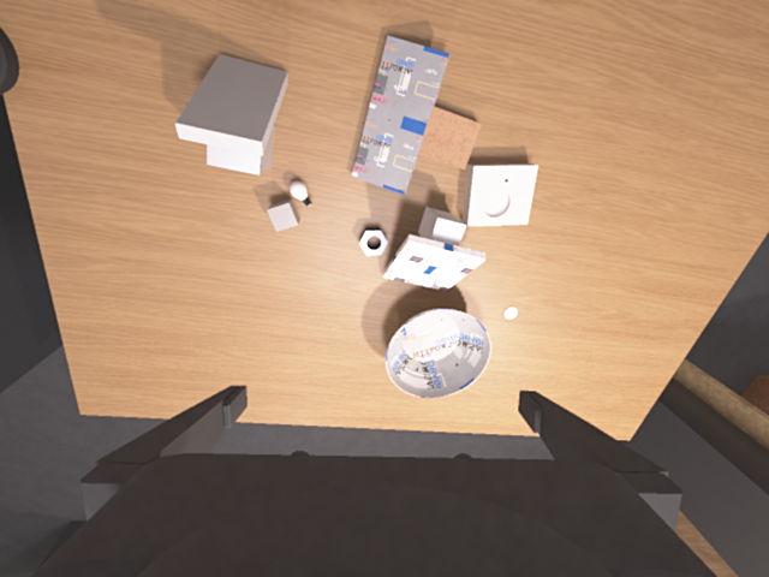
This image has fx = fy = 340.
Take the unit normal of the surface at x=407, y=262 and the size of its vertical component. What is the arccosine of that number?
44 degrees
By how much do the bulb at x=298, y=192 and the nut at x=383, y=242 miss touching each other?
9cm
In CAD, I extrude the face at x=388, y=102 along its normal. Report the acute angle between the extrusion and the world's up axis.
22 degrees
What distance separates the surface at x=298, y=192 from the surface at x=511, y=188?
31cm
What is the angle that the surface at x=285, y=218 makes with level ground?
0 degrees
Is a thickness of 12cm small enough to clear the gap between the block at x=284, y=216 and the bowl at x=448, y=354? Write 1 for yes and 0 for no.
1
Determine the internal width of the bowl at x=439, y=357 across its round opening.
18cm
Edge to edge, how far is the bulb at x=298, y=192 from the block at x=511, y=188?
23cm
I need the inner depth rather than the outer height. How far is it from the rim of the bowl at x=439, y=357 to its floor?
6cm
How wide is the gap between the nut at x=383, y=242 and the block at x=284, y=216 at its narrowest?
9cm
